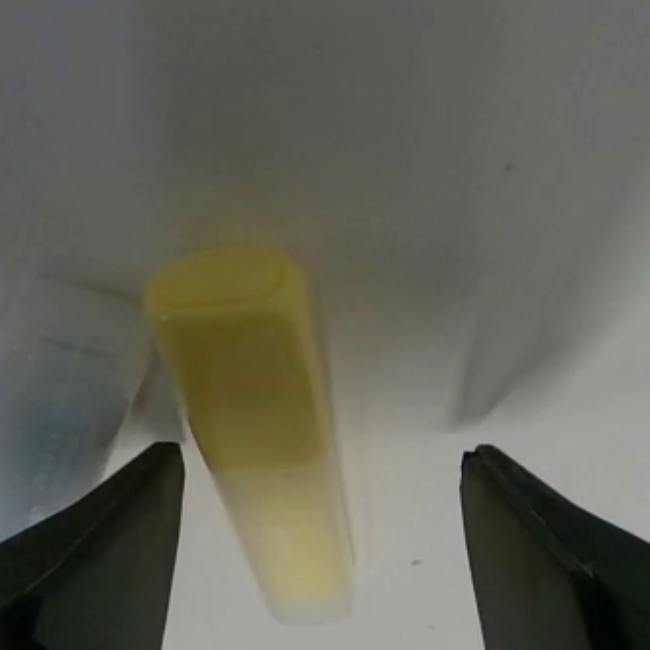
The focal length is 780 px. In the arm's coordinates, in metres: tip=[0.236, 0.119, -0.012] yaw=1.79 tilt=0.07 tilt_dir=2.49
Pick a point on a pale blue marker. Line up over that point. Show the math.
Pale blue marker: pixel (54, 411)
Going straight down, the gripper lands at: (319, 461)
Offset right in the picture ~ -0.047 m
Offset up in the picture ~ 0.017 m
Picture right, in the arm's axes = (cos(yaw), sin(yaw)) = (cos(1.79), sin(1.79)) = (-0.217, 0.976)
Picture up, in the arm's axes = (-sin(yaw), cos(yaw)) = (-0.976, -0.217)
Move = offset right * picture right + offset up * picture up = -0.047 * (-0.217, 0.976) + 0.017 * (-0.976, -0.217) = (-0.006, -0.050) m
Target = tip + move = (0.236, 0.119) + (-0.006, -0.050) = (0.230, 0.069) m
Distance to move = sqrt((-0.006)**2 + (-0.050)**2) = 0.050 m
Lined up before the move (within 0.02 m)? 0.050 >= 0.02, so no
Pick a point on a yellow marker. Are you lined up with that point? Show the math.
Yellow marker: pixel (252, 411)
Going straight down, the gripper lands at: (319, 461)
Offset right in the picture ~ -0.011 m
Offset up in the picture ~ 0.022 m
Picture right, in the arm's axes = (cos(yaw), sin(yaw)) = (cos(1.79), sin(1.79)) = (-0.217, 0.976)
Picture up, in the arm's axes = (-sin(yaw), cos(yaw)) = (-0.976, -0.217)
Move = offset right * picture right + offset up * picture up = -0.011 * (-0.217, 0.976) + 0.022 * (-0.976, -0.217) = (-0.019, -0.016) m
Target = tip + move = (0.236, 0.119) + (-0.019, -0.016) = (0.217, 0.103) m
Distance to move = sqrt((-0.019)**2 + (-0.016)**2) = 0.025 m
Lined up (within 0.02 m)? 0.025 >= 0.02, so no
